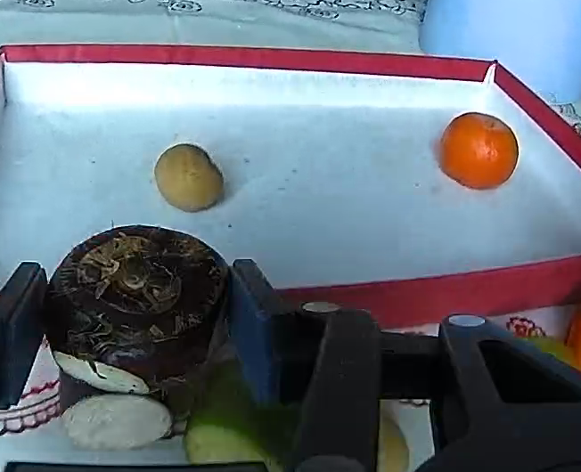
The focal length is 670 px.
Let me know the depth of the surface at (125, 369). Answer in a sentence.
It's 131 millimeters away.
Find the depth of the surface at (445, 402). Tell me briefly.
Estimated at 94 millimeters.
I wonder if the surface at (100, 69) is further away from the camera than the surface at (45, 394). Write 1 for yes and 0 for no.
1
